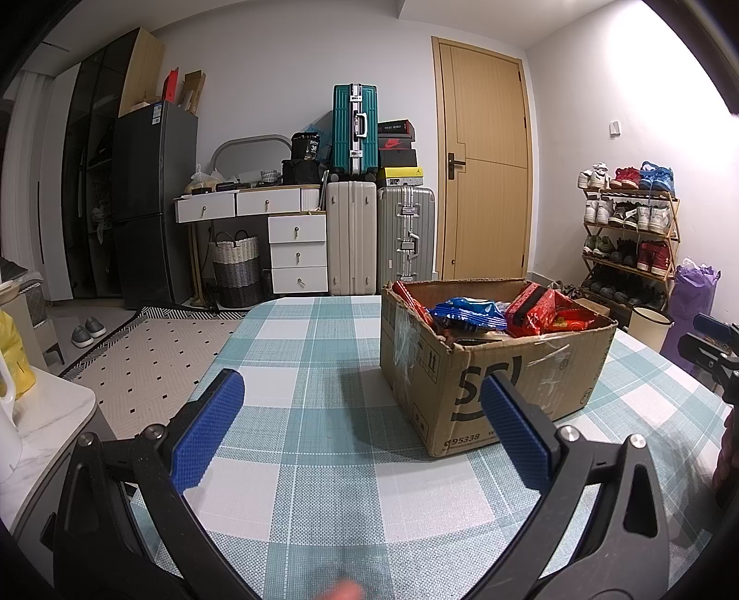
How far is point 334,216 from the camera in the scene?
1653mm

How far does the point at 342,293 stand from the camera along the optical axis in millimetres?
1803

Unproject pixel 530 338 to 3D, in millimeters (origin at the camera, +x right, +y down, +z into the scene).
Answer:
(118, 34, 175)

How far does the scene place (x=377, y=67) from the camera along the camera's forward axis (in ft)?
5.987

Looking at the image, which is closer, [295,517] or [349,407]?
[295,517]

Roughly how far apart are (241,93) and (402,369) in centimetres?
244.1

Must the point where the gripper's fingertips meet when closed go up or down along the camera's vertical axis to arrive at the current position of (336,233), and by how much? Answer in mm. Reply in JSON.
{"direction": "up", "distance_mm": 380}

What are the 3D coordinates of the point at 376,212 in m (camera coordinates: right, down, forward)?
(0.076, -0.469, 1.665)

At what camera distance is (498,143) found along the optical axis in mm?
2172

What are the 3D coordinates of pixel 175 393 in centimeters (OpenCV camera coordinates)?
(-75.1, 41.0, 90.5)

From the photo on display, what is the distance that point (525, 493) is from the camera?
150mm

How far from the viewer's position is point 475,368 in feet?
0.554

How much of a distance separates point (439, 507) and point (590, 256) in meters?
1.956

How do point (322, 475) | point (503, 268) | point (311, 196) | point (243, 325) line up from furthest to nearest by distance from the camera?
point (503, 268) → point (311, 196) → point (243, 325) → point (322, 475)

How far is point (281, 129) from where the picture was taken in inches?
74.06

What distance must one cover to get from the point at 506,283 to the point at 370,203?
4.644 ft

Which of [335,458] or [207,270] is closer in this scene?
[335,458]

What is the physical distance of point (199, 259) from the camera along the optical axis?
6.127 ft

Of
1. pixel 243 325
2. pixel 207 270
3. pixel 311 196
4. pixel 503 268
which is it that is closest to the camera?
pixel 243 325

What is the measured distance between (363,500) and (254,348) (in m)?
0.274

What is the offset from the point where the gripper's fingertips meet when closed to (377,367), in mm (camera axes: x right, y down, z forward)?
(17, 60, 213)

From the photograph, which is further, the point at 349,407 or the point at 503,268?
the point at 503,268

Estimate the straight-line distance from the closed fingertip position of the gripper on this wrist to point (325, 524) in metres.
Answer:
0.125

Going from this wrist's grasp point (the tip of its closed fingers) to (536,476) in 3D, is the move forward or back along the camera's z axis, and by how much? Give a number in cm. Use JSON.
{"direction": "back", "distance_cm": 7.5}

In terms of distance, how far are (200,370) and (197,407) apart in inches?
48.89

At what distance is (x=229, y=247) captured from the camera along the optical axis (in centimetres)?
163.4

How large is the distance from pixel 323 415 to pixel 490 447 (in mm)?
159
